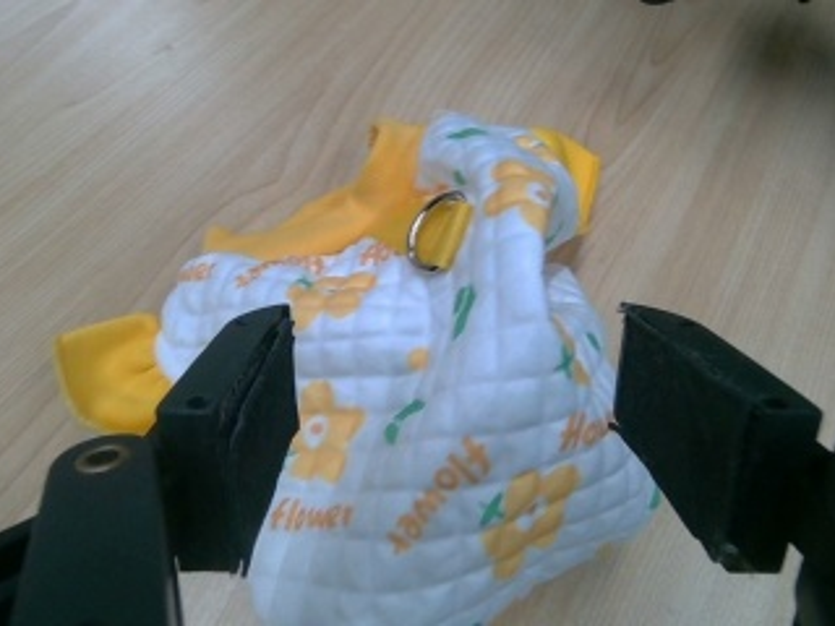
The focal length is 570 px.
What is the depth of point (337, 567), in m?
0.157
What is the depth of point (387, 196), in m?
0.221
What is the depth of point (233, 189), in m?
0.249
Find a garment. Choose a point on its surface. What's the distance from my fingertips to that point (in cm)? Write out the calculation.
Where the fingertips would meet: pixel (445, 350), depth ≈ 11.4 cm
Garment: pixel (460, 483), depth ≈ 14.8 cm
Ahead = object depth - fingertip depth = 14.8 - 11.4 = 3.4 cm
Right of the fingertips ≈ 0.7 cm
Down from the fingertips ≈ 3.7 cm
Total distance = √(ahead² + right² + down²) = √(3.4² + 0.7² + 3.7²) = 5.1 cm
